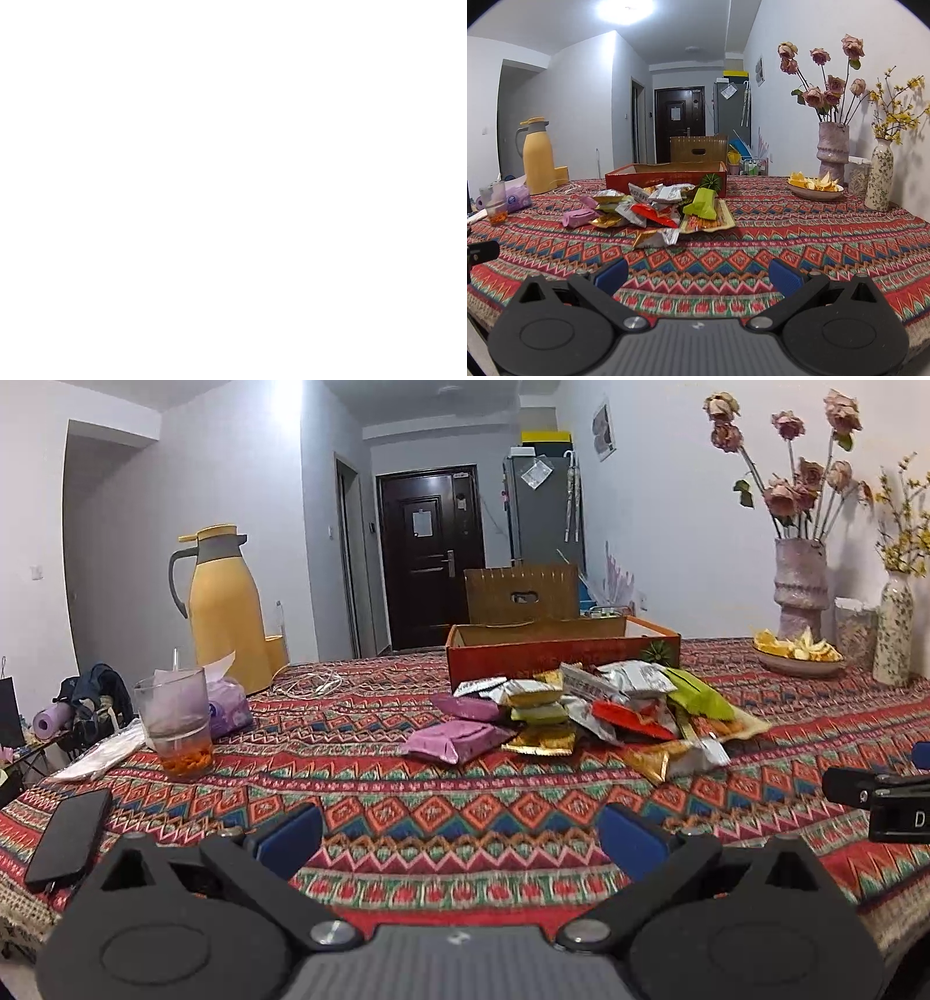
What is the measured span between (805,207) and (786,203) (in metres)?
0.05

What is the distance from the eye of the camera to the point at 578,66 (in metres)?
2.38

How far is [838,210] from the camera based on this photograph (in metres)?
0.44

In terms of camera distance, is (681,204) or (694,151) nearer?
(681,204)

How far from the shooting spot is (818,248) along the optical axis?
28.2 centimetres

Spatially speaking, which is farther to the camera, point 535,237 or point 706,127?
point 706,127

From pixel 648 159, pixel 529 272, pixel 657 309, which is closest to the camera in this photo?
pixel 657 309

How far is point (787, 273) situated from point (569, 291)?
0.11m

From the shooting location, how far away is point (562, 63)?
2.35 metres

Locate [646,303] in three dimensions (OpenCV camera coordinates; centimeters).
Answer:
(-5.5, 9.5, 19.8)

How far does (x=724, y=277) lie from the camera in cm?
23.9

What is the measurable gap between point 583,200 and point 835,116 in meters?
0.82

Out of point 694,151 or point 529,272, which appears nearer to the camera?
point 529,272

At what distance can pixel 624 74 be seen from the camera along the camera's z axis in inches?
112.22

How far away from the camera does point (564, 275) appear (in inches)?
9.08

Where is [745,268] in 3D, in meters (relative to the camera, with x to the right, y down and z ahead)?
(0.056, 0.074, 0.256)

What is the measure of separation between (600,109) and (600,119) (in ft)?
0.47

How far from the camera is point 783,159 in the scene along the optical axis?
1639 millimetres

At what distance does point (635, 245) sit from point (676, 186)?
170 mm

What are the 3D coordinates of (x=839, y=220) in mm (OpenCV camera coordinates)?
(294, 24, 386)

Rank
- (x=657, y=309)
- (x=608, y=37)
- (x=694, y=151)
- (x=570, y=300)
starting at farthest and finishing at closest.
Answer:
(x=608, y=37)
(x=694, y=151)
(x=657, y=309)
(x=570, y=300)

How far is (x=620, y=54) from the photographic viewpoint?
101.67 inches
